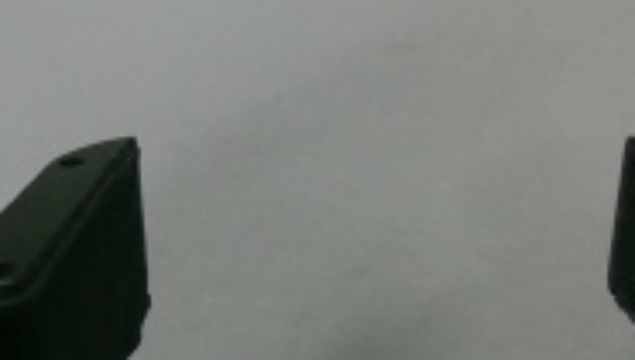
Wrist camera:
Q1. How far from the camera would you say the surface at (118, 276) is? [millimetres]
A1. ~87 mm

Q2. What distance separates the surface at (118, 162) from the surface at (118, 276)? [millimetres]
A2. ~13 mm

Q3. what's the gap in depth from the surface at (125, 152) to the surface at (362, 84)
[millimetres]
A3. ~77 mm

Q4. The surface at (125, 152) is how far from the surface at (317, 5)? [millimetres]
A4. ~100 mm

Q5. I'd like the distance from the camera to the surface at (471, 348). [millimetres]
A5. ~139 mm

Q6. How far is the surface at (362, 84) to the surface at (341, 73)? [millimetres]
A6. ~6 mm

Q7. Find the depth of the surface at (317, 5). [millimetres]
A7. ~181 mm

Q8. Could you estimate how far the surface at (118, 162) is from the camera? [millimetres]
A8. ~90 mm

